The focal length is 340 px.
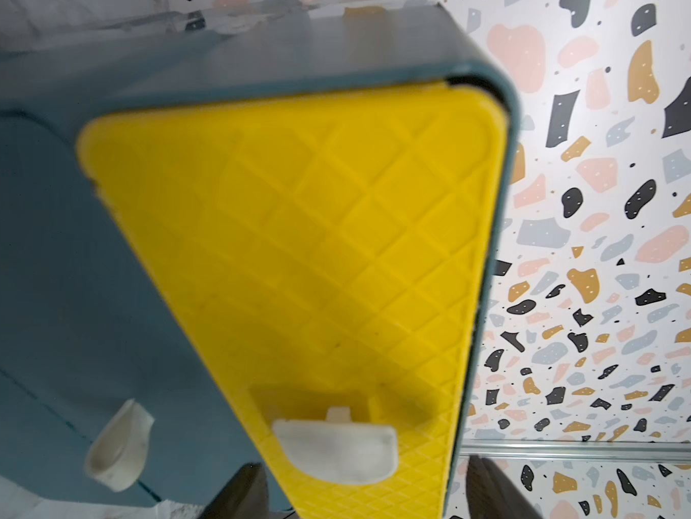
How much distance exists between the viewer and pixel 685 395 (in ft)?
1.946

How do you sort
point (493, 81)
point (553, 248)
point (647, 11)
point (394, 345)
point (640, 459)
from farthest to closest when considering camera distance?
point (640, 459) → point (553, 248) → point (647, 11) → point (394, 345) → point (493, 81)

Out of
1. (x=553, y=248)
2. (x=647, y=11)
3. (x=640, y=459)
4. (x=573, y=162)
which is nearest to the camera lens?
(x=647, y=11)

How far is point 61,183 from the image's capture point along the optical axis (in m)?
0.070

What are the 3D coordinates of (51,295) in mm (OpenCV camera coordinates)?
(-72, 9, 89)

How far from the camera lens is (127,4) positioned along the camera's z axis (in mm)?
290

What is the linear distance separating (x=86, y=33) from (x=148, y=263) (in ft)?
0.878

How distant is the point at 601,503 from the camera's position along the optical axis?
0.643 m

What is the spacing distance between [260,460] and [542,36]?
1.306 feet

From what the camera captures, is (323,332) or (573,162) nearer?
(323,332)

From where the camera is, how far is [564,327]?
0.533 metres

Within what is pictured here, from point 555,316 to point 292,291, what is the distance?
0.581 m

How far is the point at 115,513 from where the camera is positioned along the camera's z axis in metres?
0.243

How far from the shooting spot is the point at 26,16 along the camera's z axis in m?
0.216

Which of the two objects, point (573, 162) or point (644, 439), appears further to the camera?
point (644, 439)

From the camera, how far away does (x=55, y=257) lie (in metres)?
0.082

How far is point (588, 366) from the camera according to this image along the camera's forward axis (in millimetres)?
579

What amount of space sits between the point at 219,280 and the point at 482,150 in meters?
0.050

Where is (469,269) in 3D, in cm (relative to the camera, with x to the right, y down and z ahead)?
(2.2, 0.2, 5.8)

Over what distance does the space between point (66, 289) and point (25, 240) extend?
0.013 m

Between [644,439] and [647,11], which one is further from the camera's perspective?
[644,439]

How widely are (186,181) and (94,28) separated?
0.284m

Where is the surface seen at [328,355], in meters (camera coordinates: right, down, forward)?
(-0.003, 0.020, 0.074)
